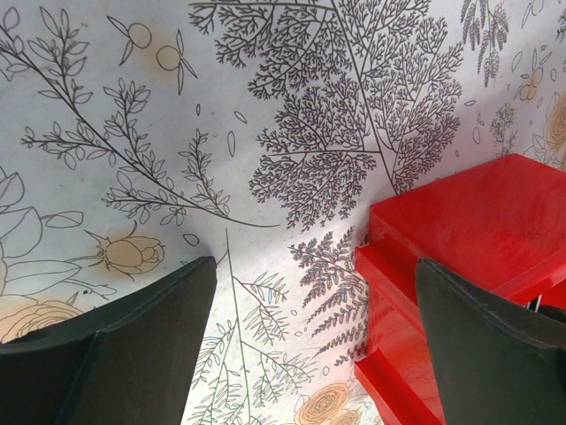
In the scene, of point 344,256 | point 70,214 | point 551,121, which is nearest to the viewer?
point 70,214

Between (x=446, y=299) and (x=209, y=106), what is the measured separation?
0.095 meters

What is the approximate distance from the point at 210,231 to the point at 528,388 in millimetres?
112

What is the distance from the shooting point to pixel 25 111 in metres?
0.106

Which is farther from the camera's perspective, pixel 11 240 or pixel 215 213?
pixel 215 213

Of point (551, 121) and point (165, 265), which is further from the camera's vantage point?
point (551, 121)

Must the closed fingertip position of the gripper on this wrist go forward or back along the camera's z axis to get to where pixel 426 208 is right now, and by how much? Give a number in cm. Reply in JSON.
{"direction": "forward", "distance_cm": 1.9}

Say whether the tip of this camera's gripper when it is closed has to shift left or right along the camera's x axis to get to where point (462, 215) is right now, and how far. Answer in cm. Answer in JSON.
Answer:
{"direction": "right", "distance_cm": 6.5}

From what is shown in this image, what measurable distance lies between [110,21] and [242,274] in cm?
10.1

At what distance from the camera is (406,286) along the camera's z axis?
0.479ft

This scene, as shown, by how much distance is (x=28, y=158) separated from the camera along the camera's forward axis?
0.111m

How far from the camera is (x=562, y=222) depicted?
14.4 cm

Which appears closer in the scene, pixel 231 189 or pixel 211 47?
pixel 211 47

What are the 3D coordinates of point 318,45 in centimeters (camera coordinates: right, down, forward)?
(1.2, -5.7, 13.0)

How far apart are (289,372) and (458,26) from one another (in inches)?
7.44

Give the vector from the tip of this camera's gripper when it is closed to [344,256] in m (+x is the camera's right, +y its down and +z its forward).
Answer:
(0.018, 0.001, 0.037)

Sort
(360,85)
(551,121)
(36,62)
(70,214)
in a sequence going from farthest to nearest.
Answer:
(551,121)
(360,85)
(70,214)
(36,62)

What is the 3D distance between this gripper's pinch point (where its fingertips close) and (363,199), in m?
0.043

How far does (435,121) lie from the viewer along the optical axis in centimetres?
16.8

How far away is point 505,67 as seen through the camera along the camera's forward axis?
6.74 inches

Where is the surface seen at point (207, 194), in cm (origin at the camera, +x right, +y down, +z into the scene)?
(-2.6, -0.6, 13.9)

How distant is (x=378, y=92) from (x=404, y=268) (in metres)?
0.073

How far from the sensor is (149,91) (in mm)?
116

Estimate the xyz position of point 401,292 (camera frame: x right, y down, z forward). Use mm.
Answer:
(46, 31, 143)

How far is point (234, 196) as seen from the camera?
14.4 cm

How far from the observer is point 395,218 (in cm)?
16.4

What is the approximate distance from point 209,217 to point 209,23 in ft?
0.212
